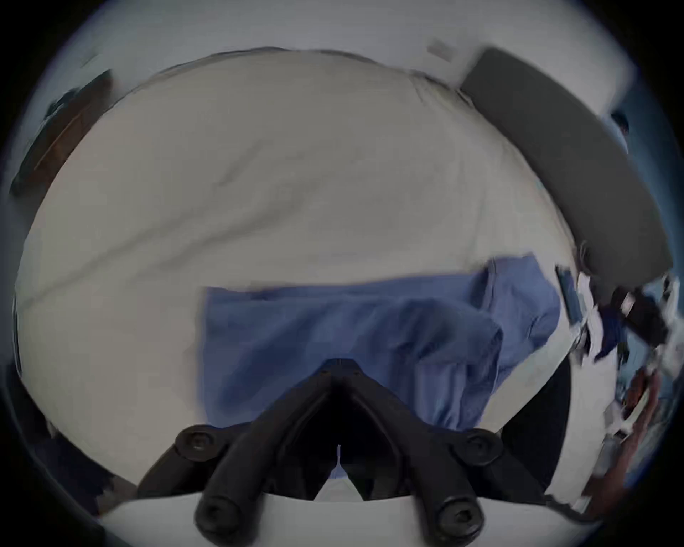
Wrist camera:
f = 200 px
nearer the camera? the spot at <254, 228> or the spot at <406, 117>
Options: the spot at <406, 117> | the spot at <254, 228>
Answer:
the spot at <254, 228>
quick q: the spot at <485, 135> farther from cam than the spot at <502, 305>?
Options: No | Yes
Answer:
Yes
How far does the spot at <252, 258> lie from the point of view of this shot?
Options: 0.169 meters | 0.256 meters
Answer:
0.169 meters
Camera-to-spot at <333, 258> range?
Options: 0.091 meters | 0.022 meters | 0.045 meters | 0.187 meters
Answer:
0.187 meters
